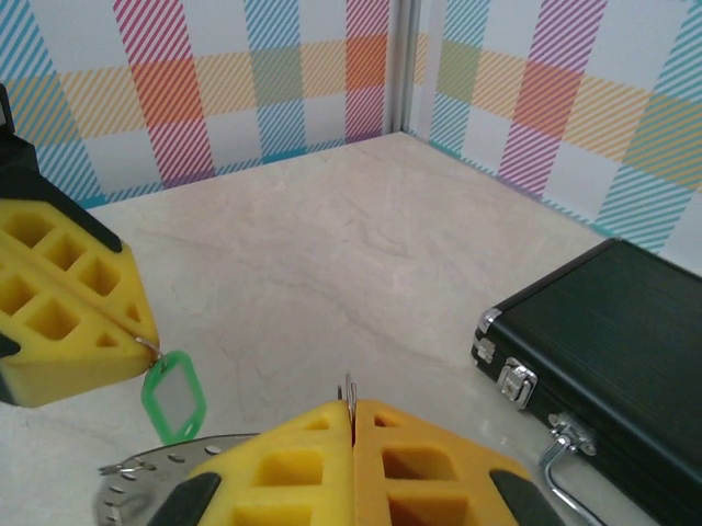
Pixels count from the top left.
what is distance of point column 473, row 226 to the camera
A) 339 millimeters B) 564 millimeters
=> B)
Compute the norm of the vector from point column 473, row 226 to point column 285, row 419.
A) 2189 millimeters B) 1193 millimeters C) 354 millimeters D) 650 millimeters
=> C)
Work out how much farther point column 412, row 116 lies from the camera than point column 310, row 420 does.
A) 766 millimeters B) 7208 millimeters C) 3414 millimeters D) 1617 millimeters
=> A)
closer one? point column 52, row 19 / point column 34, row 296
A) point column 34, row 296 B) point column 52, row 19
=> A)
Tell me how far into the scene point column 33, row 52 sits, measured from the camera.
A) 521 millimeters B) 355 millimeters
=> A)
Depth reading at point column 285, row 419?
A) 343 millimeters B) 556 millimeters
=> A)
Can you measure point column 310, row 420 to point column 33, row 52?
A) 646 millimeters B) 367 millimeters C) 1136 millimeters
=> A)
